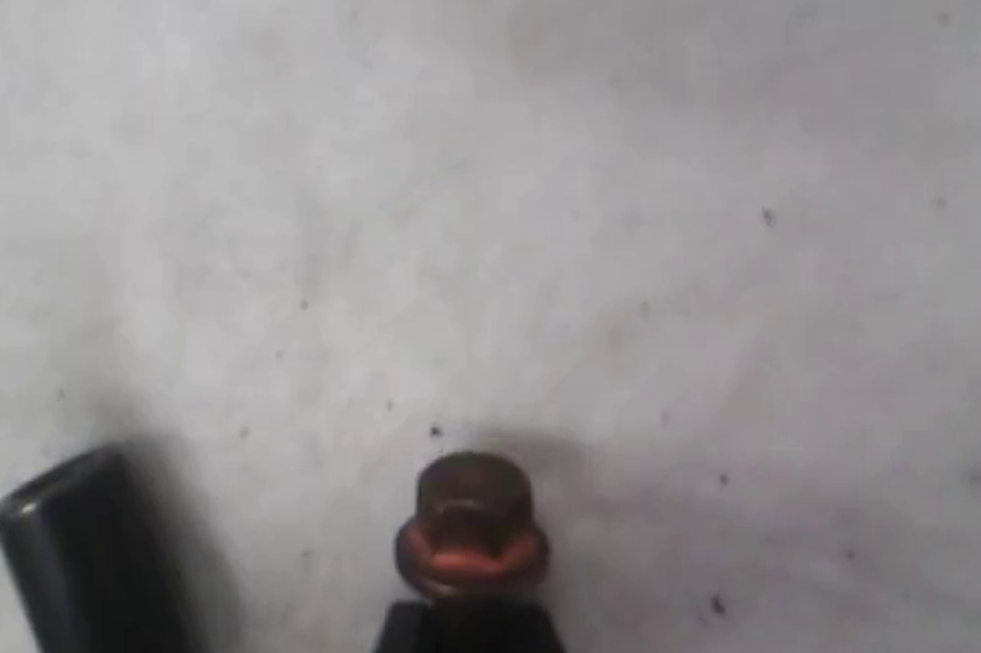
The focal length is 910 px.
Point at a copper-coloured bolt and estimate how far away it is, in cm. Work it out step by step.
Position in the image: (475, 538)
Edge pixels: (472, 453), (472, 595)
Apparent size = 595 − 453 = 142 px
Physical size ≈ 1.6 cm
Distance = focal length × physical size / apparent size = 910 × 1.6 / 142 = 10.3 cm
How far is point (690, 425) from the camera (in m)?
0.117
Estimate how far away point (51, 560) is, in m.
0.113
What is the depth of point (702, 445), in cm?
11.8
